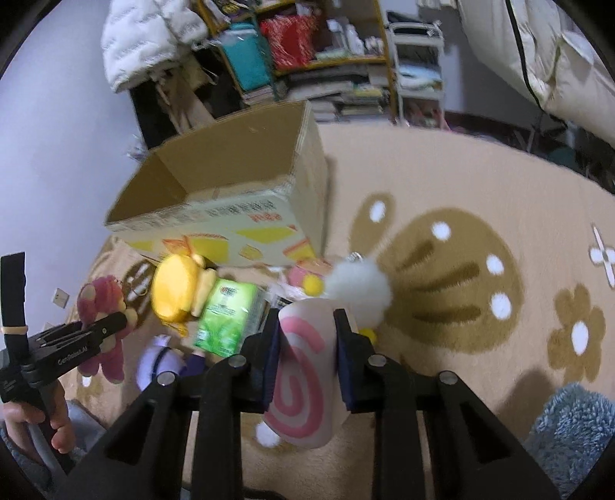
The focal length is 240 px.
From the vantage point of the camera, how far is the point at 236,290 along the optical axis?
0.218m

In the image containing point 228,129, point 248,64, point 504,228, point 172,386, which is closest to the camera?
point 172,386

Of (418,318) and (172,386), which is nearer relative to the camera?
(172,386)

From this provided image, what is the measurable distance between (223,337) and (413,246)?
0.671 ft

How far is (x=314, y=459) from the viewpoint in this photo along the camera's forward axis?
14.7 centimetres

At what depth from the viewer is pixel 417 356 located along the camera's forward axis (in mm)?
173

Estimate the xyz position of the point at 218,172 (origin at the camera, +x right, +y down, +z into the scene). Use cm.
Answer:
(-13.1, -12.3, 32.2)

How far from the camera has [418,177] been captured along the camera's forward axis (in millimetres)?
273

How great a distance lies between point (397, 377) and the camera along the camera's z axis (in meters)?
0.067

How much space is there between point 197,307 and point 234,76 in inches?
41.76

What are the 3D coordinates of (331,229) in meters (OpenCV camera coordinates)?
(0.028, -0.029, 0.265)

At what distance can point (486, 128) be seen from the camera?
2.857 ft

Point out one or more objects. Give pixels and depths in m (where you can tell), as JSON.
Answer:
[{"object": "blue fluffy mat", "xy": [569, 435]}, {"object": "pink swirl-roll plush", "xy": [300, 381], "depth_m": 0.098}, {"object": "white pom-pom plush", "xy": [359, 289], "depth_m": 0.172}, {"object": "beige patterned rug", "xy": [461, 192], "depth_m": 0.243}, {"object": "purple-and-white doll", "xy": [162, 362], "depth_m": 0.183}]

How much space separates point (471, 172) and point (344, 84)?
0.852 metres

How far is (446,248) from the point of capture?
8.40 inches

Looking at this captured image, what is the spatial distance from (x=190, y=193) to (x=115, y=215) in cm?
15.5

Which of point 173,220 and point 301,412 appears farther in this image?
point 173,220

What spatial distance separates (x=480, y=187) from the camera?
24.0cm
